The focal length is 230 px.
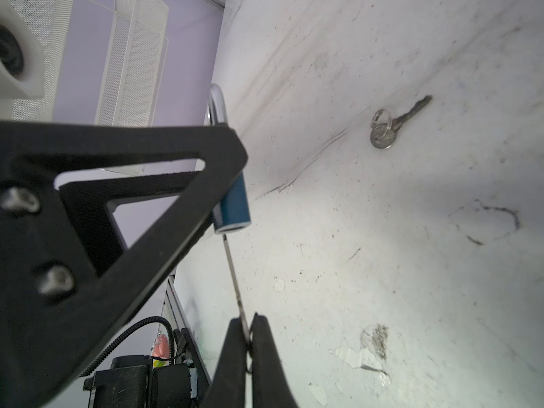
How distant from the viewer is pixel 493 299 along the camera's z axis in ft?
0.387

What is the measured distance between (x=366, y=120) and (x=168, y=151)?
162 millimetres

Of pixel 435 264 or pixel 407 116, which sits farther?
pixel 407 116

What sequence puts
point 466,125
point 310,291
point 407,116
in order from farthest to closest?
point 310,291 → point 407,116 → point 466,125

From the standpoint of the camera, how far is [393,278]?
15.3 cm

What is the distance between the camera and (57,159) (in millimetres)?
57

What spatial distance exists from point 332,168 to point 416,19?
10.8 centimetres

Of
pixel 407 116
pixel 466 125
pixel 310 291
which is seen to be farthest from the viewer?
pixel 310 291

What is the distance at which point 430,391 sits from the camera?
131mm

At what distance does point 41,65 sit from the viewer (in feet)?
0.315

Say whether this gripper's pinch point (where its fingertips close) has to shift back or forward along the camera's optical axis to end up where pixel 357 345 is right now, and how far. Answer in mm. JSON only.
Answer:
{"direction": "forward", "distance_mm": 70}

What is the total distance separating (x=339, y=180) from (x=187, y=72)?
55.6 cm

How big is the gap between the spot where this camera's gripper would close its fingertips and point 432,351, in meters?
0.105

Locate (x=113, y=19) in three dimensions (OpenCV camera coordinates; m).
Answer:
(-0.346, -0.378, 0.452)

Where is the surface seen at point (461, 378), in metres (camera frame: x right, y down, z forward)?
(0.089, 0.078, 0.122)

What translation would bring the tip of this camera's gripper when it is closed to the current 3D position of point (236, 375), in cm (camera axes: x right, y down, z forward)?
(0.2, -0.3, -3.0)

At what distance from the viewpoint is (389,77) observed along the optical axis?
175 millimetres

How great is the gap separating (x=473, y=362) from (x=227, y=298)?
10.36 inches

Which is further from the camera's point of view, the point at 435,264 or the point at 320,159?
the point at 320,159

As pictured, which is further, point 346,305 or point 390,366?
point 346,305

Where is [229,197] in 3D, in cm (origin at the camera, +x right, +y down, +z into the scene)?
(-1.6, -0.2, 8.2)

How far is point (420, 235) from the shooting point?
14.5 centimetres

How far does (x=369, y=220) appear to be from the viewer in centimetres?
17.1

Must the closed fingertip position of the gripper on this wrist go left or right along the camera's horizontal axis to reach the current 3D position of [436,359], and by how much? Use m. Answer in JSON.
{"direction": "right", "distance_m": 0.096}

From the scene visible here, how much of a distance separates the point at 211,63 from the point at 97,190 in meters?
0.620

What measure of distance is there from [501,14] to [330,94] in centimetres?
11.1

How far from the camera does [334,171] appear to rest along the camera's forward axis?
20.2 cm
